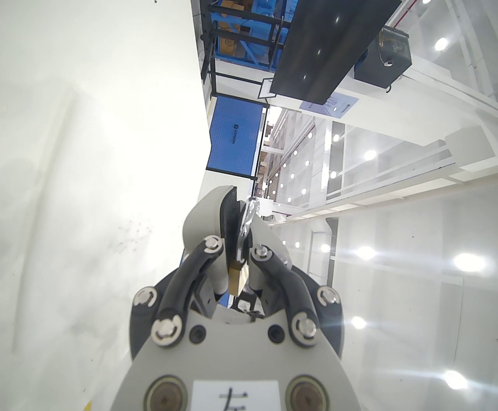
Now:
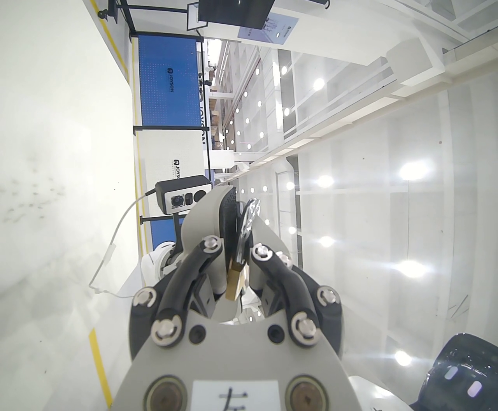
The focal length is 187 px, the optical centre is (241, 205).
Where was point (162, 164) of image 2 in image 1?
hidden
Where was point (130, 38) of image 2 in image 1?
[211, 97]
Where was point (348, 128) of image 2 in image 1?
[397, 202]
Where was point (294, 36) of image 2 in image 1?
[352, 113]
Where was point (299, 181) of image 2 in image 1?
[336, 245]
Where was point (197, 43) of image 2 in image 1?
[264, 108]
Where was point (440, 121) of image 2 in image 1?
out of view
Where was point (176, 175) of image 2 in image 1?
hidden
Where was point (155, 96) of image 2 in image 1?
[218, 144]
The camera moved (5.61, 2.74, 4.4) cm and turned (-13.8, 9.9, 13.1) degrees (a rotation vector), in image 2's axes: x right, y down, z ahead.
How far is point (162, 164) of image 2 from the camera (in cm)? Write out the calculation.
Match in image 1: hidden, so can't triangulate
Estimated depth: about 285.6 cm
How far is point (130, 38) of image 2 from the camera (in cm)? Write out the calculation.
Match in image 1: (211, 97)
Lens distortion: too large to triangulate
Estimated depth: about 258.9 cm
